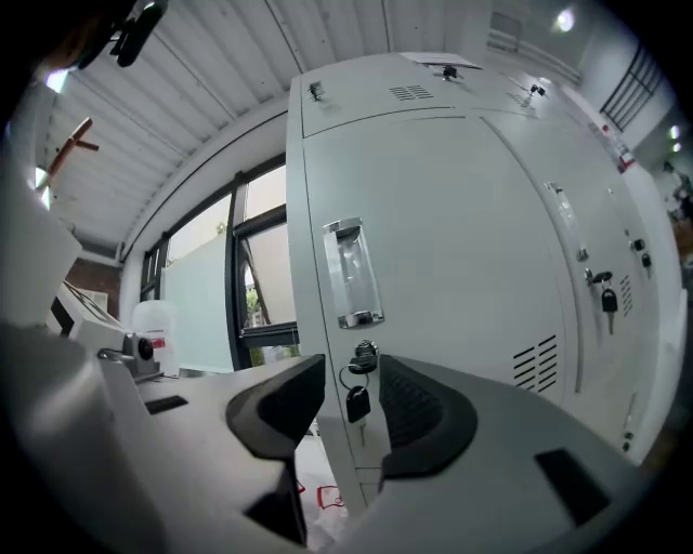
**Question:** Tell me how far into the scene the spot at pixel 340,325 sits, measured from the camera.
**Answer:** Approximately 147 millimeters.

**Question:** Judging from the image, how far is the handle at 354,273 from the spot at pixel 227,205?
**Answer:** approx 1858 millimeters

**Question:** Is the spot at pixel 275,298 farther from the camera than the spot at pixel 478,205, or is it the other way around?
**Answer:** The spot at pixel 275,298 is the more distant one.

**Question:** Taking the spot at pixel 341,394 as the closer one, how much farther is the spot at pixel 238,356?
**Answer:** Depth difference is 791 millimeters.

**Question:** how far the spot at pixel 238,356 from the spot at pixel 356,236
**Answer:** I get 1230 millimeters.

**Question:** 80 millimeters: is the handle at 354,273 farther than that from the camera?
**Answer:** Yes.

